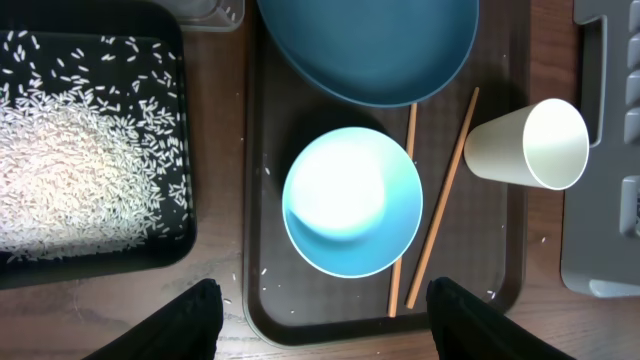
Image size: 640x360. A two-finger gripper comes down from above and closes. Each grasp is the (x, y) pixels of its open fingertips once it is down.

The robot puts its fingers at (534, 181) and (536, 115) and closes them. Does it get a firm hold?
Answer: No

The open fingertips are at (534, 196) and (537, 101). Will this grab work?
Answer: Yes

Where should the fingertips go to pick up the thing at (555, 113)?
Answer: [[522, 98], [529, 197]]

